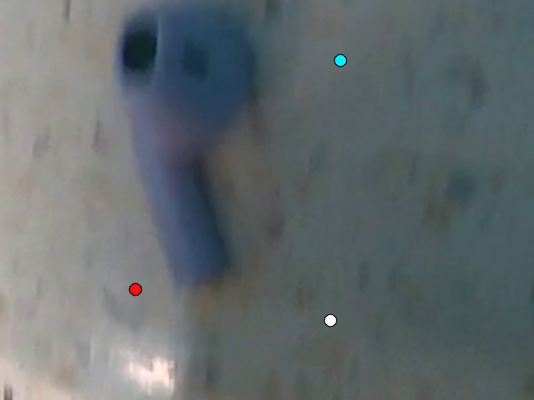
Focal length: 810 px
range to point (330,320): 92 millimeters.
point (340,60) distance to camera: 85 millimeters.
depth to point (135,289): 101 millimeters.
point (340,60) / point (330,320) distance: 29 millimeters.
